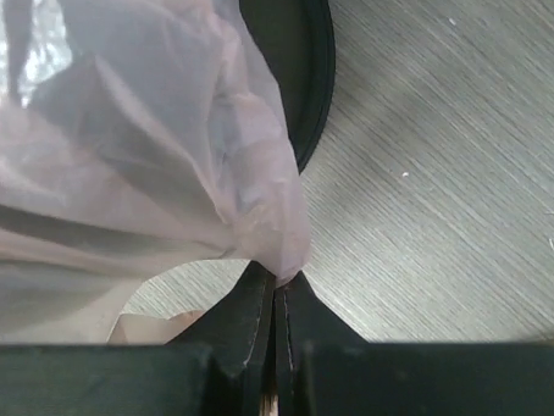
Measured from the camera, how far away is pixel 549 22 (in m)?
0.260

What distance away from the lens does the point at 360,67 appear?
11.24 inches

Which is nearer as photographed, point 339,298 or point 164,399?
point 164,399

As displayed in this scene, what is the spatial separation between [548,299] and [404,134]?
133mm

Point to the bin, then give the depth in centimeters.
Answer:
(299,40), 28.1 centimeters

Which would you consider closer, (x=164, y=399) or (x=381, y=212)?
(x=164, y=399)

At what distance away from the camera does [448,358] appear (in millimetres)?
34

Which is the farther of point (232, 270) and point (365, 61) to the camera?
point (232, 270)

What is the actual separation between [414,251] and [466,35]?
13.0cm

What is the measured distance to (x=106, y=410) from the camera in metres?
0.032

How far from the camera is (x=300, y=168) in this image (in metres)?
0.298

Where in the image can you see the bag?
(134, 125)

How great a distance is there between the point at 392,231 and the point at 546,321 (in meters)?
0.108

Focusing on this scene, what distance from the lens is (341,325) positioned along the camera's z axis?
0.092 metres

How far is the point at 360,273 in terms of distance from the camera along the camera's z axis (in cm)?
30.6

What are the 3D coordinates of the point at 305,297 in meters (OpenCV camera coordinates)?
(0.006, 0.020, 0.107)

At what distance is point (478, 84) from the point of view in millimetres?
273

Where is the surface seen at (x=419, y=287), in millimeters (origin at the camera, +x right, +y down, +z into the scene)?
(90, 50, 300)

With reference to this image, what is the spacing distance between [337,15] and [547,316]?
222mm
